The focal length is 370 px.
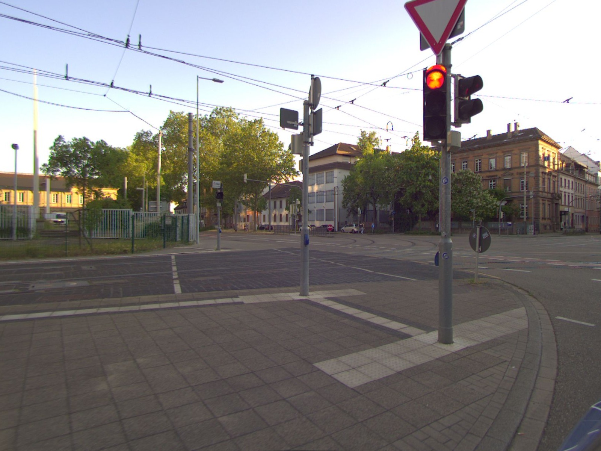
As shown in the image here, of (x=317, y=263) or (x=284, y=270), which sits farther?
(x=317, y=263)

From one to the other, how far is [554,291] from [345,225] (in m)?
56.6

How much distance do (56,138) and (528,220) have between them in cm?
5965

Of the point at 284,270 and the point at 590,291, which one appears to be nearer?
the point at 590,291

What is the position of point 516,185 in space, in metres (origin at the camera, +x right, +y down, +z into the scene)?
(37.03, -6.56, 63.56)

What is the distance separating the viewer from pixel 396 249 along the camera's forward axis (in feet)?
61.7

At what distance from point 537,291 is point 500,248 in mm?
13144

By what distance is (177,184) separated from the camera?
237ft

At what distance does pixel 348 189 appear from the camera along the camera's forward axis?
195 ft

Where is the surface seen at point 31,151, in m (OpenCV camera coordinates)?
(-20.81, -5.51, 29.03)

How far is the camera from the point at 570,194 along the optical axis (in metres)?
71.6

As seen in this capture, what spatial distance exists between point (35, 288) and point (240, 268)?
490cm

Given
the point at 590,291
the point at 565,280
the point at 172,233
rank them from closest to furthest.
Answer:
the point at 590,291 < the point at 565,280 < the point at 172,233

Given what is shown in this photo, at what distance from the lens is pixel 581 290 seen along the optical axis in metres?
7.37

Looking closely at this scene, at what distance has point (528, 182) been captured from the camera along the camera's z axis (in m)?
57.6

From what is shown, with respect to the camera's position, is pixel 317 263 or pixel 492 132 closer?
pixel 317 263

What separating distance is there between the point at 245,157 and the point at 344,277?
4689 centimetres

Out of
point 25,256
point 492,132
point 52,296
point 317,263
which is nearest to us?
point 52,296

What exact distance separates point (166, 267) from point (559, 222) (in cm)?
7530

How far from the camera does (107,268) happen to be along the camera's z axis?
1104 centimetres

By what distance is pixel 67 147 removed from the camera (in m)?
15.7

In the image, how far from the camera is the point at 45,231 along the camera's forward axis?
80.8ft

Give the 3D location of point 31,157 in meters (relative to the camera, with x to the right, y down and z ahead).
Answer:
(-20.81, -5.08, 29.04)
